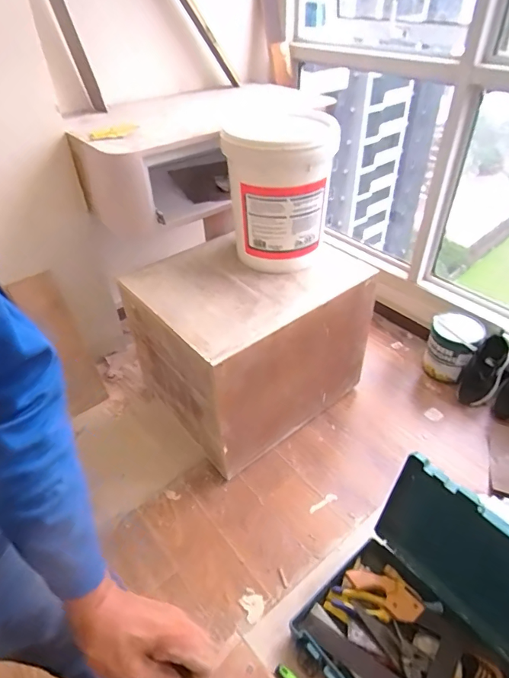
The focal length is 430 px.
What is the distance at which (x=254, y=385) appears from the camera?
1.112m

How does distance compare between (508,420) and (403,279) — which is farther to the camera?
(403,279)

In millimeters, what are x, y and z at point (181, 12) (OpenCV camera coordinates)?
(-236, -1057, 1392)

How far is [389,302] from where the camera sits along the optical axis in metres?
1.886

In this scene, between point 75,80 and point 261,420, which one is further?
point 75,80

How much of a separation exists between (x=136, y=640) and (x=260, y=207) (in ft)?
3.252

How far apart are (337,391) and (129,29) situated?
132.9cm

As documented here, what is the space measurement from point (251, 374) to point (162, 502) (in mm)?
519

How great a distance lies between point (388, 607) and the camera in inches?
38.25

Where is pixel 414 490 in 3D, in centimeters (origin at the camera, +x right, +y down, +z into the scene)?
(35.3, 33.5, 94.7)

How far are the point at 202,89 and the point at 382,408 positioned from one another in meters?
1.355

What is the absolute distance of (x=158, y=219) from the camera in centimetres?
122.5

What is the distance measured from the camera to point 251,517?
1.231 metres

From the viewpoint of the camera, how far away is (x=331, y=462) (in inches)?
53.79

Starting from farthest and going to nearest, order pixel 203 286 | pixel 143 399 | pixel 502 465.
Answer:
1. pixel 143 399
2. pixel 502 465
3. pixel 203 286

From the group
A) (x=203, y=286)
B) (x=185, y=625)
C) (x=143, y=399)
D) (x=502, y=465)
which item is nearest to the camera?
(x=185, y=625)

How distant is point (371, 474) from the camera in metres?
1.311

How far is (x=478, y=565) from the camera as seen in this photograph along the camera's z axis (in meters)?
0.890

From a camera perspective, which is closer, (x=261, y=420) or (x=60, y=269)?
(x=261, y=420)

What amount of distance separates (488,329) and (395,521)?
872 mm

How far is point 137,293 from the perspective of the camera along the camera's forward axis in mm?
1191

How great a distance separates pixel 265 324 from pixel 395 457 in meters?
0.626

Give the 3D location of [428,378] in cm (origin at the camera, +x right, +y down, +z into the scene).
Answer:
(65.6, 15.1, 161.9)
